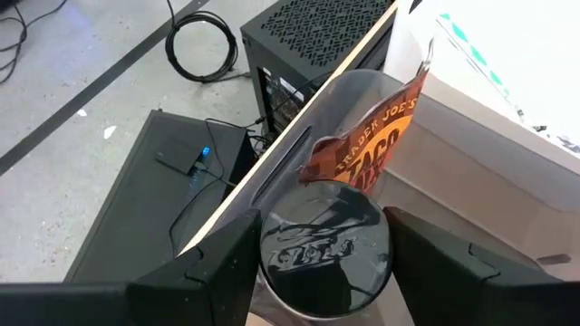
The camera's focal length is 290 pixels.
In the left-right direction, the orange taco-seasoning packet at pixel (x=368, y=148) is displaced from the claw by 2.4 cm right.
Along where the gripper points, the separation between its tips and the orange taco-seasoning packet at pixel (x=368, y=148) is 2.9 cm.
